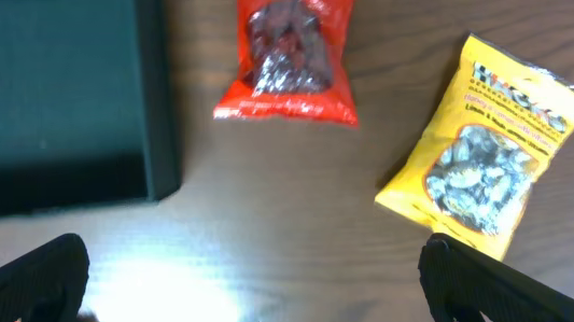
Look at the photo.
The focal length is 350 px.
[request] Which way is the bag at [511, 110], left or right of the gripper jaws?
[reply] right
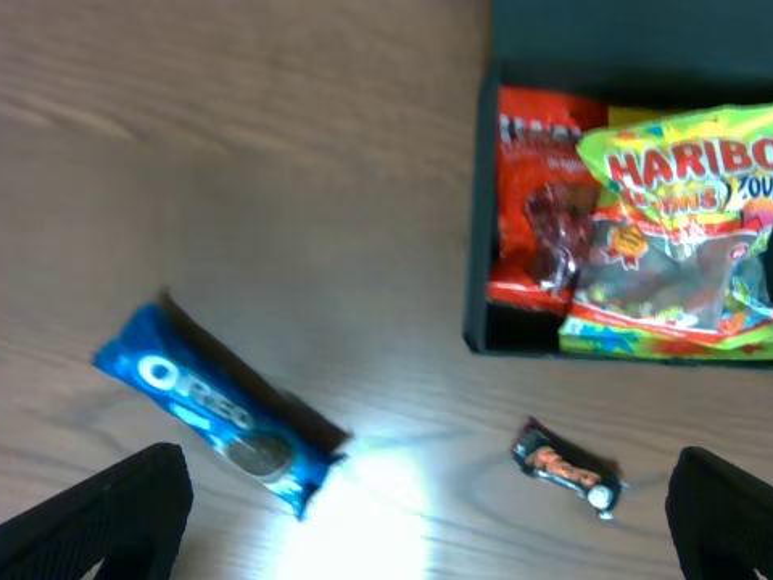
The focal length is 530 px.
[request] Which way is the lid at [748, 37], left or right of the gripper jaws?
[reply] right
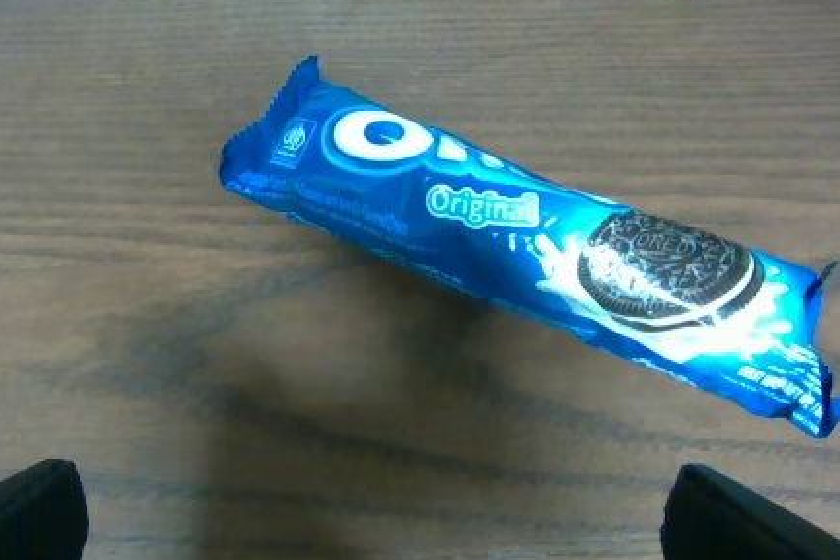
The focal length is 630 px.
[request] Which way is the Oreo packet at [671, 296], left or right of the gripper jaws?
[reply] right
